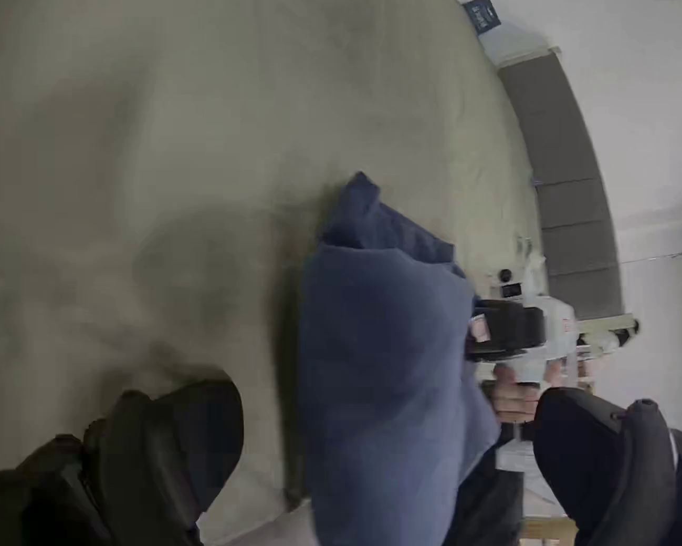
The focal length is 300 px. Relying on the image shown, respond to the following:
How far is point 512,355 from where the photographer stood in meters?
0.211

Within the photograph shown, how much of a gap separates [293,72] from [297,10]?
0.049 m

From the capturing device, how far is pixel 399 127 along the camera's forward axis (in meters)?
0.198

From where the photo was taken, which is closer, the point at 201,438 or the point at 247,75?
the point at 201,438

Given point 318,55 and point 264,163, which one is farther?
point 318,55

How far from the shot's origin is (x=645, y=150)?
131.6 cm

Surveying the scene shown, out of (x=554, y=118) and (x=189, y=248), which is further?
(x=554, y=118)

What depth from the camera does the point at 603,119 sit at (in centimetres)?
118.2

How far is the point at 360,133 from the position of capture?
0.522 ft

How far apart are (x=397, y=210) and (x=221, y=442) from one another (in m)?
0.157

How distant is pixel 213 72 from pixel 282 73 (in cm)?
3.7

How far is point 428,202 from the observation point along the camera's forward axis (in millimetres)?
226

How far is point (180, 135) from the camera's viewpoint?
83mm

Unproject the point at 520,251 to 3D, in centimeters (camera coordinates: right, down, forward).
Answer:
(44.0, -4.8, 64.5)

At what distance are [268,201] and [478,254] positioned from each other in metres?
0.295

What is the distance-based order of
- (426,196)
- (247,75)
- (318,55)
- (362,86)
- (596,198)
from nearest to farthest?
(247,75) < (318,55) < (362,86) < (426,196) < (596,198)

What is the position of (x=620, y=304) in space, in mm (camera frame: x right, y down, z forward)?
(889, 122, 665)

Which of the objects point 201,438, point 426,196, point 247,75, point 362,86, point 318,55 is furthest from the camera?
point 426,196

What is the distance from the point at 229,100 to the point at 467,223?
280 millimetres

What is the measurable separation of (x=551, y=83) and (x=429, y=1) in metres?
0.908

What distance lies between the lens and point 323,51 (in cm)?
13.7

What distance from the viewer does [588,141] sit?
2.396ft

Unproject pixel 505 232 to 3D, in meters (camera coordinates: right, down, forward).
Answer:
(0.307, -0.075, 0.498)
